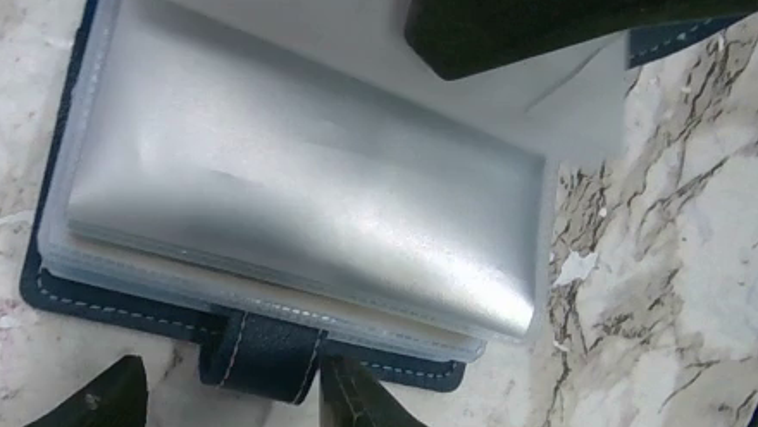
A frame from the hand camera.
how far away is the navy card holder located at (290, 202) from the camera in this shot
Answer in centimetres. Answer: 13.1
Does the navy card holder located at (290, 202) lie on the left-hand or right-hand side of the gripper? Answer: right
